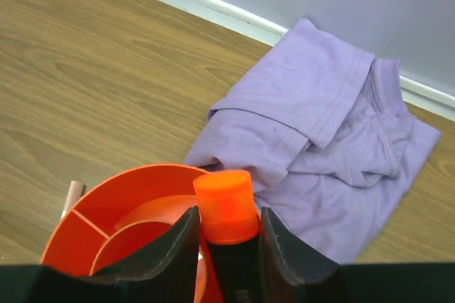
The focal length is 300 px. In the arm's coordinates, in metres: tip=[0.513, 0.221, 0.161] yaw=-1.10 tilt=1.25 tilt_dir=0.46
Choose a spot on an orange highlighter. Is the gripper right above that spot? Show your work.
Orange highlighter: at (229, 234)
Going straight down, the gripper lands at: (230, 214)
Error right in the picture ~ -0.001 m
Error up in the picture ~ -0.012 m
Picture right, in the arm's axes = (cos(yaw), sin(yaw)) = (cos(-1.10), sin(-1.10)) = (0.454, -0.891)
Picture up, in the arm's axes = (-sin(yaw), cos(yaw)) = (0.891, 0.454)
Move = error right * picture right + error up * picture up = -0.001 * (0.454, -0.891) + (-0.012) * (0.891, 0.454) = (-0.011, -0.005) m
Goal = tip + move = (0.513, 0.221) + (-0.011, -0.005) = (0.502, 0.216) m
Length of the move = sqrt((-0.011)**2 + (-0.005)**2) = 0.012 m
Lined up (within 0.02 m)? 0.012 < 0.02, so yes
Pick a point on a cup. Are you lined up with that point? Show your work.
Cup: at (142, 183)
Going straight down, the gripper lands at: (230, 214)
Error right in the picture ~ -0.063 m
Error up in the picture ~ 0.038 m
Picture right, in the arm's axes = (cos(yaw), sin(yaw)) = (cos(-1.10), sin(-1.10)) = (0.454, -0.891)
Picture up, in the arm's axes = (-sin(yaw), cos(yaw)) = (0.891, 0.454)
Move = error right * picture right + error up * picture up = -0.063 * (0.454, -0.891) + 0.038 * (0.891, 0.454) = (0.005, 0.073) m
Goal = tip + move = (0.513, 0.221) + (0.005, 0.073) = (0.518, 0.294) m
Length of the move = sqrt(0.005**2 + 0.073**2) = 0.073 m
Lined up (within 0.02 m)? 0.073 >= 0.02, so no
